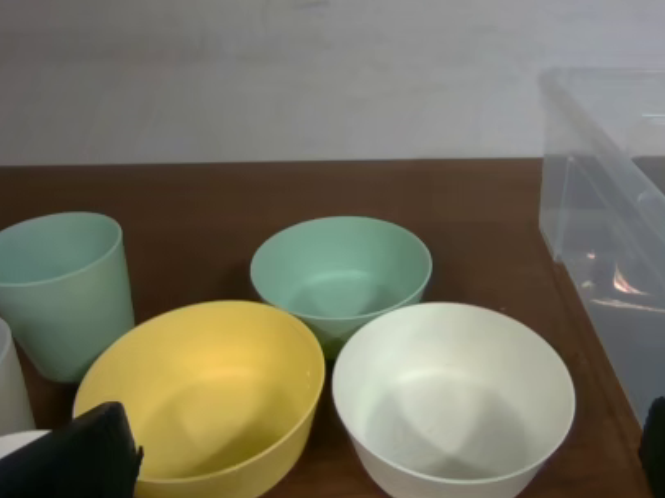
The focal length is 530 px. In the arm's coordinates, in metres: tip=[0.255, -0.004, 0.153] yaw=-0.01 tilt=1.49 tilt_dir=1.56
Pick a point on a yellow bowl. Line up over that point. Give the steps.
Yellow bowl: at (213, 371)
Spot straight below the gripper: below the image
Error right in the image ≈ -0.106 m
Error up in the image ≈ 0.171 m
Image right, in the arm's axes = (cos(yaw), sin(yaw)) = (cos(-0.01), sin(-0.01)) = (1.000, -0.010)
Image up, in the arm's axes = (-sin(yaw), cos(yaw)) = (0.010, 1.000)
Move = error right * image right + error up * image up = -0.106 * (1.000, -0.010) + 0.171 * (0.010, 1.000) = (-0.104, 0.172) m
Goal = tip + move = (0.255, -0.004) + (-0.104, 0.172) = (0.151, 0.168) m
Distance to move = sqrt((-0.104)^2 + 0.172^2) = 0.201 m
Lined up before moving (within 0.02 m)? 0.201 >= 0.02, so no
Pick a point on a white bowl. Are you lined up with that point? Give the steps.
White bowl: at (452, 387)
Spot straight below the gripper: below the image
Error right in the image ≈ 0.038 m
Error up in the image ≈ 0.164 m
Image right, in the arm's axes = (cos(yaw), sin(yaw)) = (cos(-0.01), sin(-0.01)) = (1.000, -0.010)
Image up, in the arm's axes = (-sin(yaw), cos(yaw)) = (0.010, 1.000)
Move = error right * image right + error up * image up = 0.038 * (1.000, -0.010) + 0.164 * (0.010, 1.000) = (0.040, 0.164) m
Goal = tip + move = (0.255, -0.004) + (0.040, 0.164) = (0.295, 0.160) m
Distance to move = sqrt(0.040^2 + 0.164^2) = 0.169 m
Lined up (within 0.02 m)? 0.169 >= 0.02, so no
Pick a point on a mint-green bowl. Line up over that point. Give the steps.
Mint-green bowl: at (344, 266)
Spot straight below the gripper: below the image
Error right in the image ≈ -0.035 m
Error up in the image ≈ 0.283 m
Image right, in the arm's axes = (cos(yaw), sin(yaw)) = (cos(-0.01), sin(-0.01)) = (1.000, -0.010)
Image up, in the arm's axes = (-sin(yaw), cos(yaw)) = (0.010, 1.000)
Move = error right * image right + error up * image up = -0.035 * (1.000, -0.010) + 0.283 * (0.010, 1.000) = (-0.032, 0.283) m
Goal = tip + move = (0.255, -0.004) + (-0.032, 0.283) = (0.223, 0.279) m
Distance to move = sqrt((-0.032)^2 + 0.283^2) = 0.285 m
Lined up before moving (within 0.02 m)? 0.285 >= 0.02, so no
